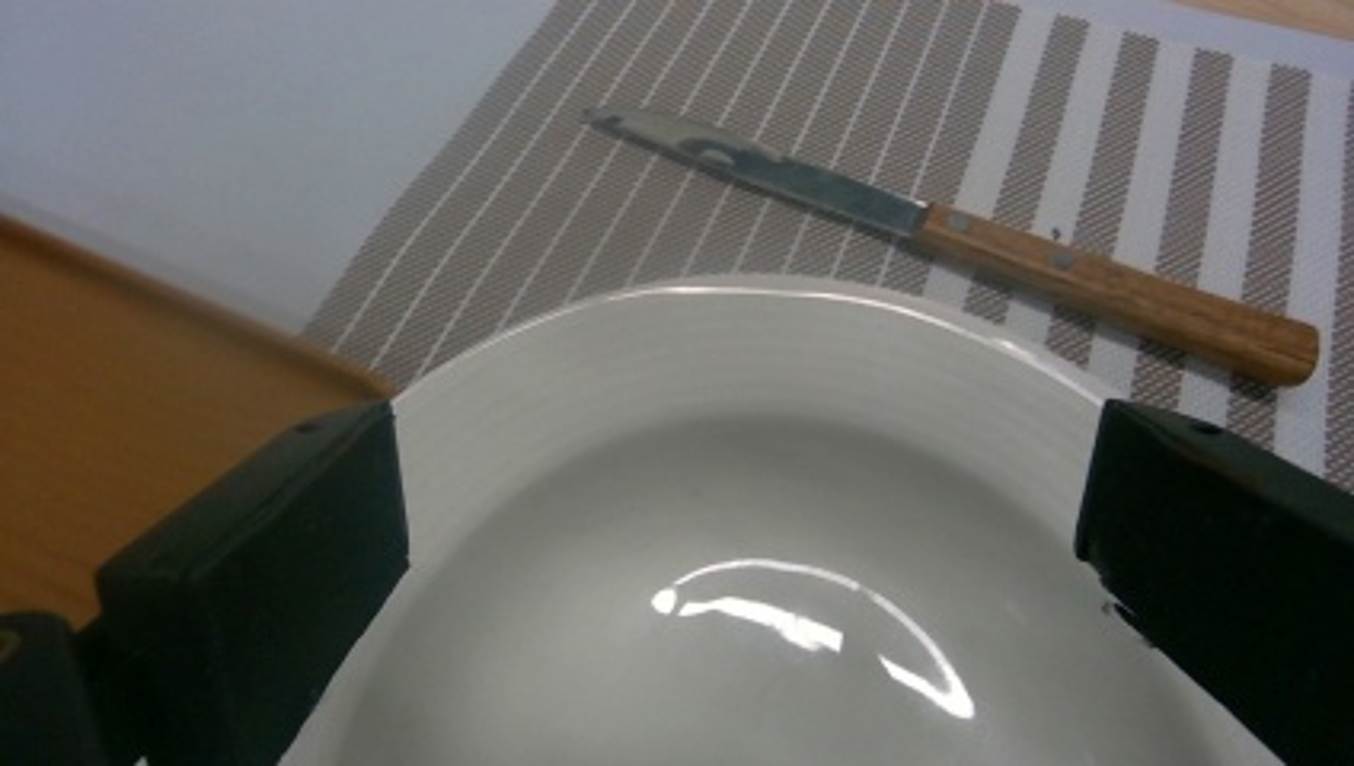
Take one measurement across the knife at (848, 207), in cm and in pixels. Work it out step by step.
True size ≈ 20.5 cm
Endpoints: (585, 120), (1312, 362)
Size in pixels = √((1312 − 585)² + (362 − 120)²) = 766 px
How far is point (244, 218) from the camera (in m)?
0.207
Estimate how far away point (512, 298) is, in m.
0.193
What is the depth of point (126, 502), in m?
0.165
